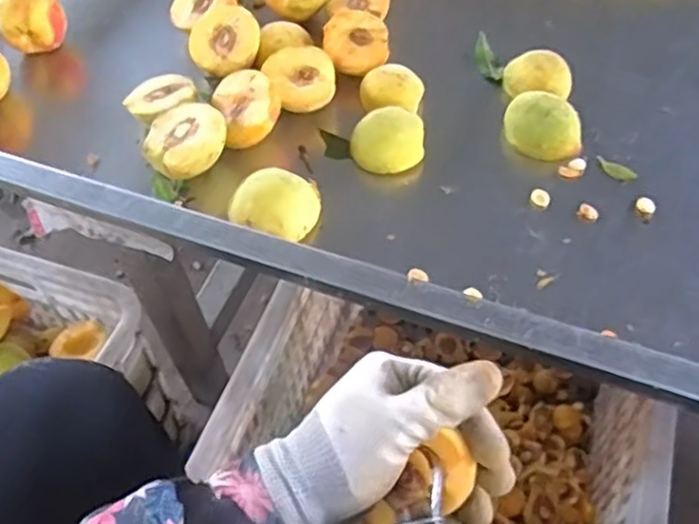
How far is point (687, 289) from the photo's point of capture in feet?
1.587

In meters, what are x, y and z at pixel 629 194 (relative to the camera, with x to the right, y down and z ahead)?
(0.215, -0.052, 0.532)

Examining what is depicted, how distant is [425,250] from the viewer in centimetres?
50.8

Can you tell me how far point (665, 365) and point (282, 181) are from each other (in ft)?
0.931

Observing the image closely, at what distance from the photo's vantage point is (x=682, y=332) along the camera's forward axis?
462 millimetres

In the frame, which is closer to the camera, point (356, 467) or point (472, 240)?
point (356, 467)

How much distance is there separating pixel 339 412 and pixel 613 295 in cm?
24.0

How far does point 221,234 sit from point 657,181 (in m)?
0.336

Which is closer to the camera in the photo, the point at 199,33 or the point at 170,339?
the point at 199,33

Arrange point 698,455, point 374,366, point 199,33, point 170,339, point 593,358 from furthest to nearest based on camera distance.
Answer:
point 698,455 → point 170,339 → point 199,33 → point 593,358 → point 374,366

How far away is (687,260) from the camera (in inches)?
19.61

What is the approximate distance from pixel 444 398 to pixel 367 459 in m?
0.046

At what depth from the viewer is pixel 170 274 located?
2.205 feet

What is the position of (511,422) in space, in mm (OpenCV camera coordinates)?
(181, 179, 775)

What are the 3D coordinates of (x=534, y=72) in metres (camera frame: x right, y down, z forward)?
(0.157, -0.161, 0.590)

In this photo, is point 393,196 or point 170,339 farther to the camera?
point 170,339

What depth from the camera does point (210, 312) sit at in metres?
0.800

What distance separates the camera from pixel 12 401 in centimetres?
40.1

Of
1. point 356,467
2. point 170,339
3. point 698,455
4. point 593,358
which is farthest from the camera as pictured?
point 698,455

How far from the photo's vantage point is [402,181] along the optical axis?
1.811 ft

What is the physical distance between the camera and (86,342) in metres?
0.683

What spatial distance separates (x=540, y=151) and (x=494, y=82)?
10.0 centimetres

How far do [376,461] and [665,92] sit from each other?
0.452 meters
